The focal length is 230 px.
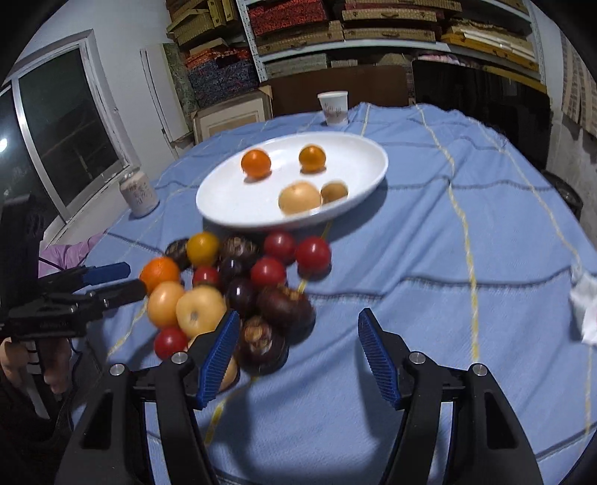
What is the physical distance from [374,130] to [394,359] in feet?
1.61

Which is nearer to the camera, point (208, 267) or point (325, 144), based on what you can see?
point (208, 267)

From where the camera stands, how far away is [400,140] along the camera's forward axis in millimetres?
367

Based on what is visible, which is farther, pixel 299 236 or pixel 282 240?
pixel 299 236

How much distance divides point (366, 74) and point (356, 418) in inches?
56.52

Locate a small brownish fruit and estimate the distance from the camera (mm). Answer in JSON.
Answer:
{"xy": [334, 191], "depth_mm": 228}

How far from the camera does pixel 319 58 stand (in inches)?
39.04

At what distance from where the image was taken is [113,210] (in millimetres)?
1013

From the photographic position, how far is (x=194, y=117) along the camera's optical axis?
134.8 centimetres

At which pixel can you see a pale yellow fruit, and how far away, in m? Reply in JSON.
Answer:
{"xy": [299, 198], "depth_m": 0.223}

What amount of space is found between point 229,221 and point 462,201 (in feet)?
0.85

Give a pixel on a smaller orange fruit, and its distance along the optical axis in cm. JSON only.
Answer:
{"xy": [312, 157], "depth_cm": 29.0}

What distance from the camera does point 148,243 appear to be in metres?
0.30

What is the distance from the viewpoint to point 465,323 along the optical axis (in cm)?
12.9

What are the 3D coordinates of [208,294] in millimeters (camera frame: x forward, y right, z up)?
(158, -67, -29)

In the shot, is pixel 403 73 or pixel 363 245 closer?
pixel 363 245

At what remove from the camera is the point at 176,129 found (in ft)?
4.30

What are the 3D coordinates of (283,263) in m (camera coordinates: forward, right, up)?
(0.204, -0.014, -0.008)

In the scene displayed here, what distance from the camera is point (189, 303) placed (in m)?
0.16

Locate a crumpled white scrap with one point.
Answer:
(586,308)

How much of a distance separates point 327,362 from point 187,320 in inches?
4.14
